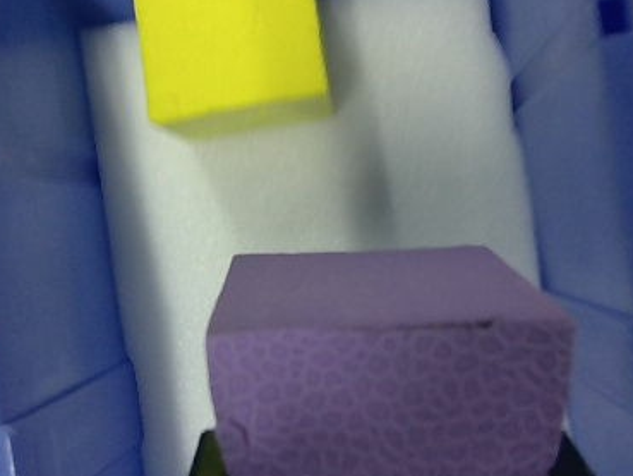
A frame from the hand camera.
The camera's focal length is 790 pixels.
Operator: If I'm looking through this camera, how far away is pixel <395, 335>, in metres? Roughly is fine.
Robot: 0.13 metres, roughly.
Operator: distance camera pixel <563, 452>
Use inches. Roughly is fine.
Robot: Looks like 5 inches.
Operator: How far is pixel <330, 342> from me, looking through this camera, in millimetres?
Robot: The depth is 134 millimetres.
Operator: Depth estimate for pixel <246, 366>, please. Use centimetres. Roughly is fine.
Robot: Maybe 13 centimetres.
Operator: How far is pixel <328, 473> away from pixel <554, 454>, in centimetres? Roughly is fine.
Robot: approx 4 centimetres
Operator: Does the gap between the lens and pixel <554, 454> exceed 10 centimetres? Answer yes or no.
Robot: Yes.
